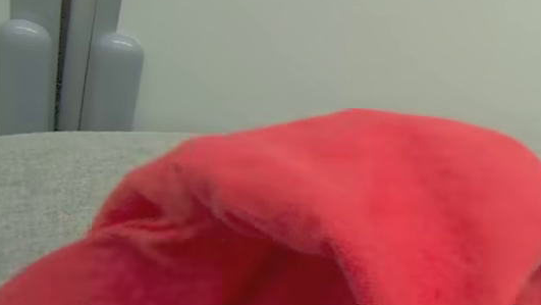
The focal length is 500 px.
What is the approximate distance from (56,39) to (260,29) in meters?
0.176

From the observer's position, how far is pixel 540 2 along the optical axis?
0.576 meters

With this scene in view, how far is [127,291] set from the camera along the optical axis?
146mm

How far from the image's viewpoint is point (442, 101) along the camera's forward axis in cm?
66.4

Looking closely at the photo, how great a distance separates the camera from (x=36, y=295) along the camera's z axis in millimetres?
153

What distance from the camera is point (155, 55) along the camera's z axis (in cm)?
54.5

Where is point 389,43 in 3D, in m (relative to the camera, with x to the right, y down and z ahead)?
(0.136, -0.127, 0.581)

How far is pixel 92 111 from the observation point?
1.847 feet

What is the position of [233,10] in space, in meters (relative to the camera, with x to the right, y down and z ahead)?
(-0.031, -0.134, 0.526)

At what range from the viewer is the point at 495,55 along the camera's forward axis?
2.046 feet

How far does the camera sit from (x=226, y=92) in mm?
591

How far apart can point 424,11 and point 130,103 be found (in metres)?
0.324

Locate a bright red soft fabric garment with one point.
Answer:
(336, 254)

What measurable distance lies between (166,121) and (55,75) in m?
0.112
